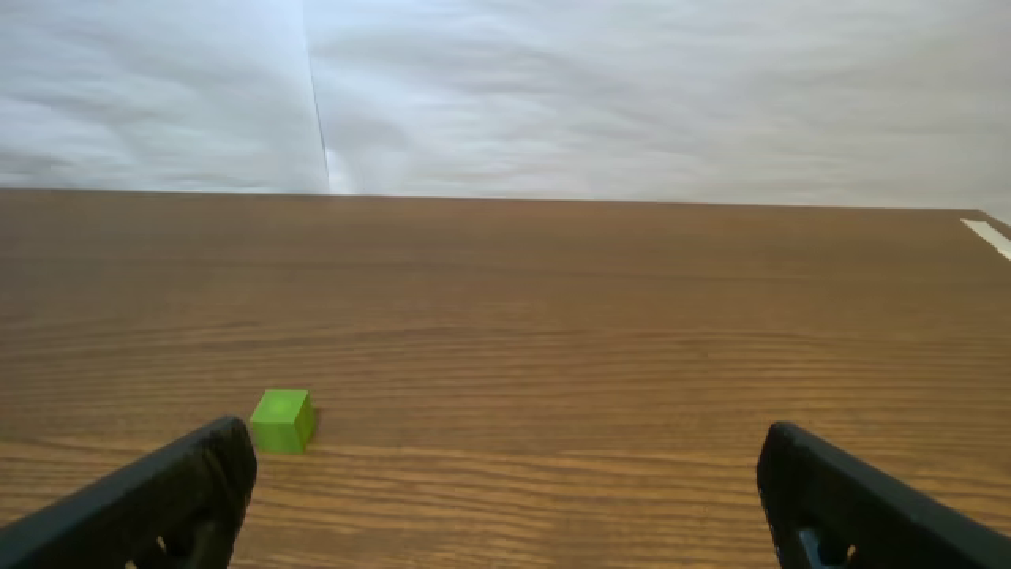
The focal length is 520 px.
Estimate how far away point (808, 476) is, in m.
0.08
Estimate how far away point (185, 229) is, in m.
0.56
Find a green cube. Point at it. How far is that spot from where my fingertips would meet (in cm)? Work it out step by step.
Where the fingertips would meet: pixel (504, 449), depth ~ 9.9 cm
Green cube: pixel (281, 421), depth ~ 30.2 cm
Ahead = object depth - fingertip depth = 30.2 - 9.9 = 20.3 cm
Right of the fingertips ~ -13.0 cm
Down from the fingertips ~ 4.6 cm
Straight-line distance = sqrt(ahead**2 + right**2 + down**2) = sqrt(20.3**2 + (-13.0)**2 + 4.6**2) = 24.5 cm
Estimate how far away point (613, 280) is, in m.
0.49
